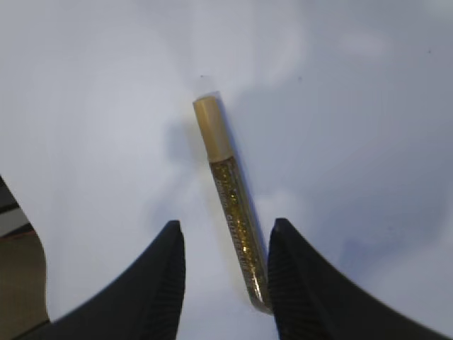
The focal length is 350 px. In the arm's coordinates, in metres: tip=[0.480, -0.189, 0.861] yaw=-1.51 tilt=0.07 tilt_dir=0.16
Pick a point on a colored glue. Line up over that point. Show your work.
Colored glue: pixel (233, 205)
Where the gripper would land: (223, 167)
Error right in the picture ≈ 0.005 m
Error up in the picture ≈ -0.021 m
Picture right, in the arm's axes = (cos(yaw), sin(yaw)) = (cos(-1.51), sin(-1.51)) = (0.061, -0.998)
Picture up, in the arm's axes = (-sin(yaw), cos(yaw)) = (0.998, 0.061)
Move = error right × picture right + error up × picture up = 0.005 × (0.061, -0.998) + (-0.021) × (0.998, 0.061) = (-0.021, -0.006) m
New position = tip + move = (0.480, -0.189) + (-0.021, -0.006) = (0.459, -0.195) m
Length of the move = √((-0.021)² + (-0.006)²) = 0.022 m
Already lined up (within 0.02 m)? 0.022 ≥ 0.02, so no
